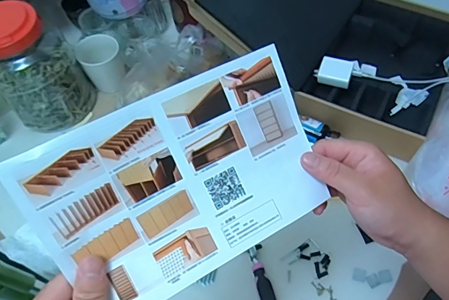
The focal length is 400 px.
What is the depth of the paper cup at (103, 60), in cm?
82.8
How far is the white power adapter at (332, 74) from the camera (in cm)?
78.8
